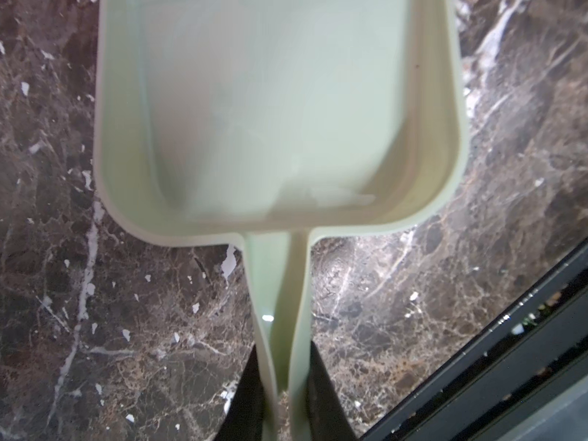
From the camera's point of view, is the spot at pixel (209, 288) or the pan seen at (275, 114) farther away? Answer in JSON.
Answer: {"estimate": "spot at pixel (209, 288)"}
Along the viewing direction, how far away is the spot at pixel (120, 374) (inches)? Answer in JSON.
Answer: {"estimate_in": 6.8}
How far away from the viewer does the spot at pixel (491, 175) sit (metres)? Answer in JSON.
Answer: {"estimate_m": 0.122}
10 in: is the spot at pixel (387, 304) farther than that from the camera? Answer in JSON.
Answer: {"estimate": false}
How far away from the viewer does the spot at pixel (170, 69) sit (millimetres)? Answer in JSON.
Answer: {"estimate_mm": 104}
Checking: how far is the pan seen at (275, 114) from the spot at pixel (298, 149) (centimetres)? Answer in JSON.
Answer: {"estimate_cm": 1.7}
